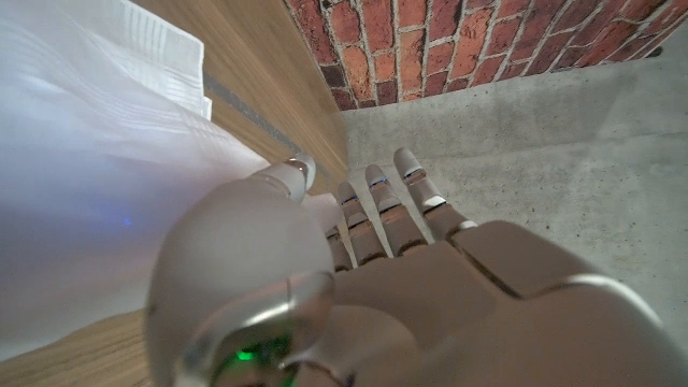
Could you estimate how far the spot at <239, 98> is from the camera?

Approx. 326mm

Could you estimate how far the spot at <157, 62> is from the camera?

Approx. 218mm

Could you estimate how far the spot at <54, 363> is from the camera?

Approx. 147mm

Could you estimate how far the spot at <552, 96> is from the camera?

Approx. 743mm

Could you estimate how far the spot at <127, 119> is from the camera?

Approx. 179mm

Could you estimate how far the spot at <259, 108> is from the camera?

Approx. 370mm

